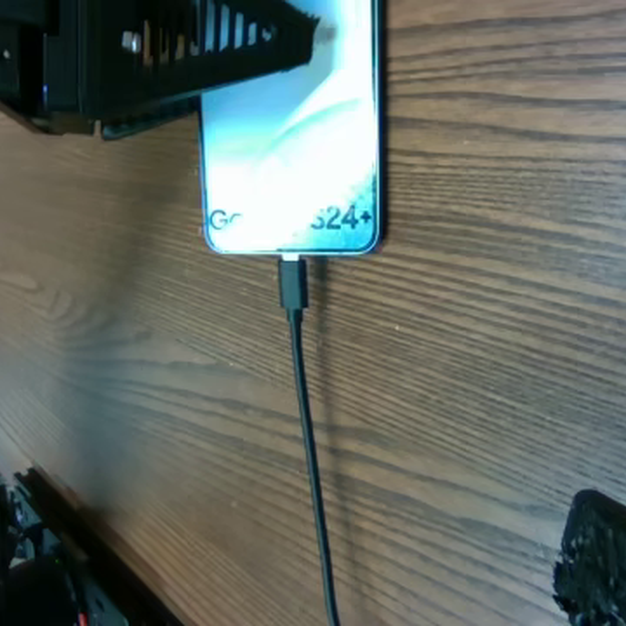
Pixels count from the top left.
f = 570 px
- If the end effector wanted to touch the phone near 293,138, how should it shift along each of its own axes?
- left: 0.1cm, up: 4.0cm, forward: 16.0cm
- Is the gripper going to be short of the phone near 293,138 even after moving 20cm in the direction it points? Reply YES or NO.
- NO
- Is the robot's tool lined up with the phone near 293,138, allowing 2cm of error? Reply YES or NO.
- NO
